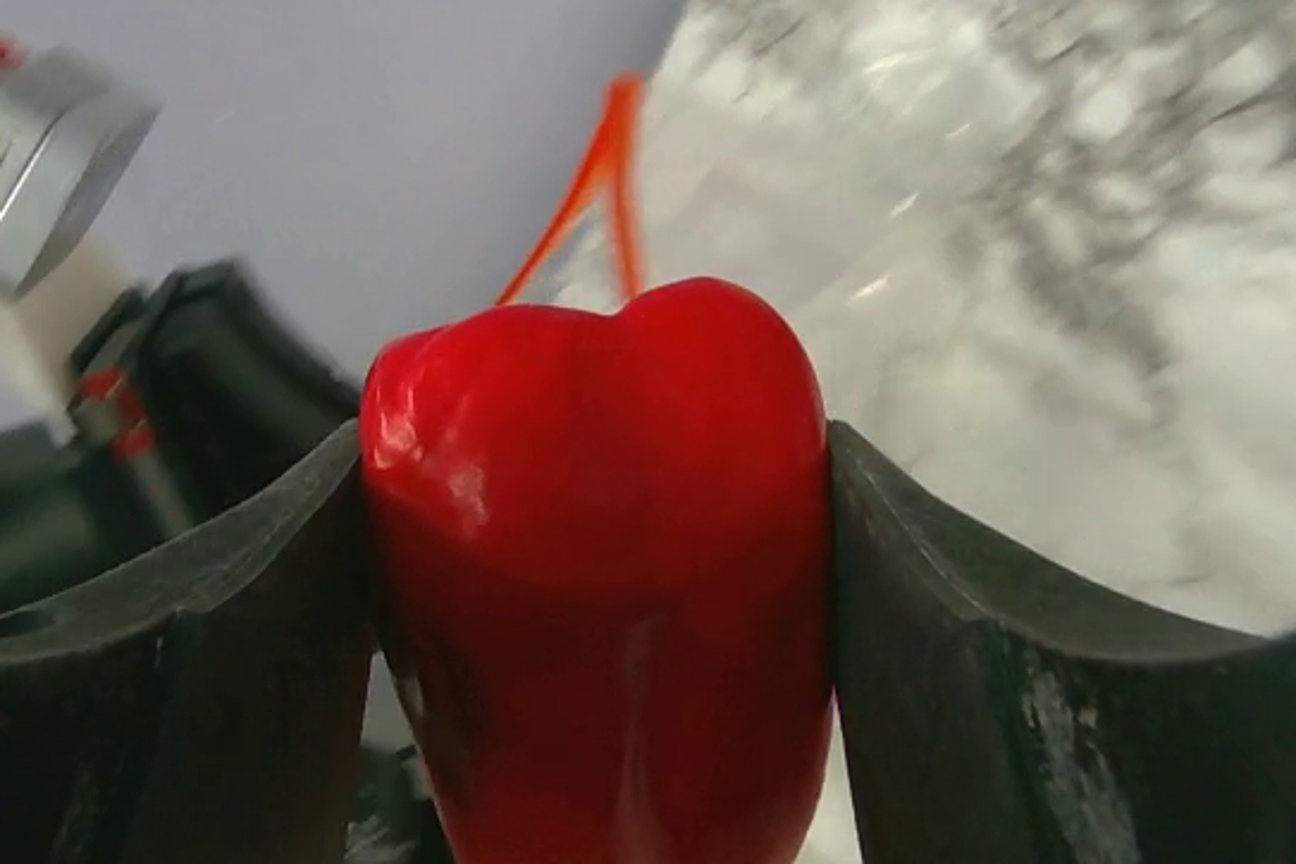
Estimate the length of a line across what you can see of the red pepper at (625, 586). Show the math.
True size ≈ 5.5 cm
Opposite edges: (385, 594), (824, 580)
Size in pixels = √((824 − 385)² + (594 − 580)²) = 439 px
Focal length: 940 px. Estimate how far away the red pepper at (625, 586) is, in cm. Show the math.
Depth = focal length × true size / size in pixels = 940 × 5.5 / 439 = 11.8 cm
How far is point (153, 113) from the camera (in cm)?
20.8
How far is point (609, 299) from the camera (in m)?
0.553
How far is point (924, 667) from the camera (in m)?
0.087
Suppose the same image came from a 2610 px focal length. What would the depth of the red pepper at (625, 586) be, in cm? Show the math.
Depth = focal length × true size / size in pixels = 2610 × 5.5 / 439 = 32.7 cm
